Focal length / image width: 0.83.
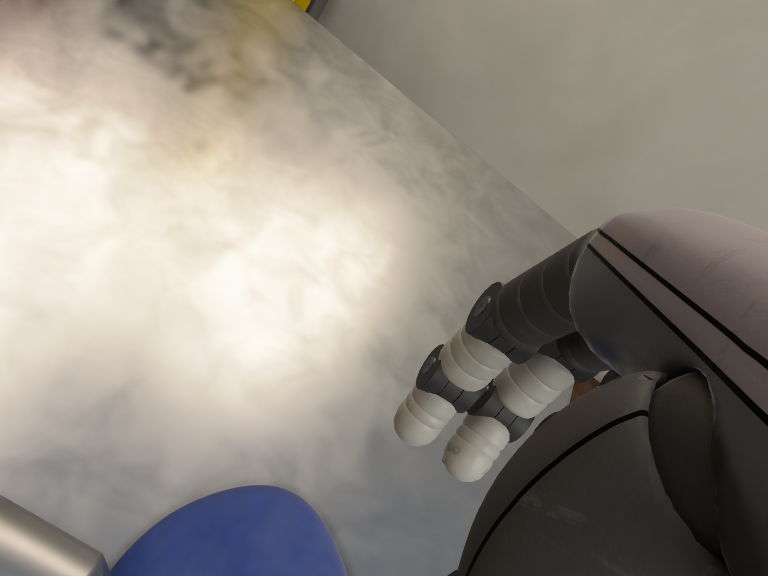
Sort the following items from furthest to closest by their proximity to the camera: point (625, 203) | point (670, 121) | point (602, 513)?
point (625, 203)
point (670, 121)
point (602, 513)

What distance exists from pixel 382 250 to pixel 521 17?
3.865 ft

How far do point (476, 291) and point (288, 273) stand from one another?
0.260 m

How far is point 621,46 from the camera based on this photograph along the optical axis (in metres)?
1.622

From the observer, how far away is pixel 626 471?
0.233ft

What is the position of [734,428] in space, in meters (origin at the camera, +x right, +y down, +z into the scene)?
(0.034, 0.013, 0.062)

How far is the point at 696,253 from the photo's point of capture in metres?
0.088

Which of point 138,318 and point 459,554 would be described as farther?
point 459,554

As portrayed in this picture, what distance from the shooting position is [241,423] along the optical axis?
1.804 feet

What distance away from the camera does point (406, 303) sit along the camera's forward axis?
0.734 meters

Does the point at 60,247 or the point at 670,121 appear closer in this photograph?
the point at 60,247

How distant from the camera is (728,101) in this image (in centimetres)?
160.4

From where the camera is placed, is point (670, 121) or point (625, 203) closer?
point (670, 121)

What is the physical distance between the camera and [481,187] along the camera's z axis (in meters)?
0.950

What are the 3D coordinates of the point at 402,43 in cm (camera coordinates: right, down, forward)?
(5.3, -69.6, 183.3)

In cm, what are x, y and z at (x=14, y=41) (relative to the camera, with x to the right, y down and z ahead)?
(-37.1, -24.8, 64.7)

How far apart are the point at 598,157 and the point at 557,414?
1.863m

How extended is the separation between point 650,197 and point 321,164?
1.332m

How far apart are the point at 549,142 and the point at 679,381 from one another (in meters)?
1.868

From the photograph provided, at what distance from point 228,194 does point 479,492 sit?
402 millimetres

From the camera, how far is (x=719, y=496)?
63mm

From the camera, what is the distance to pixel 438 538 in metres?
0.589

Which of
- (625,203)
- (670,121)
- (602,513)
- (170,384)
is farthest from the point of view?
(625,203)
